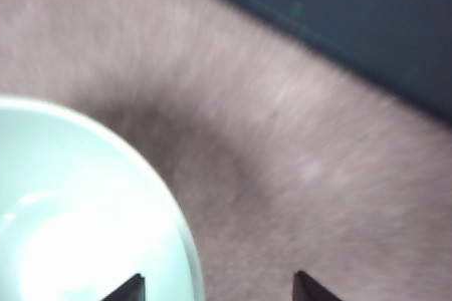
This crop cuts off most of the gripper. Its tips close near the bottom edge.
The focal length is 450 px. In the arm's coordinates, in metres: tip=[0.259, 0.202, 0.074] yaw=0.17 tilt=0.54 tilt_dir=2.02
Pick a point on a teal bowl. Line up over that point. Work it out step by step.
Teal bowl: pixel (26, 211)
Where the gripper would land: (240, 275)
Offset right in the image ≈ -0.082 m
Offset up in the image ≈ 0.024 m
Image right, in the arm's axes = (cos(yaw), sin(yaw)) = (cos(0.17), sin(0.17)) = (0.986, 0.169)
Image up, in the arm's axes = (-sin(yaw), cos(yaw)) = (-0.169, 0.986)
Move = offset right × image right + offset up × image up = -0.082 × (0.986, 0.169) + 0.024 × (-0.169, 0.986) = (-0.085, 0.010) m
New position = tip + move = (0.259, 0.202) + (-0.085, 0.010) = (0.174, 0.212) m
Distance to move = √((-0.085)² + 0.010²) = 0.086 m
Lined up before moving (within 0.02 m)? 0.086 ≥ 0.02, so no
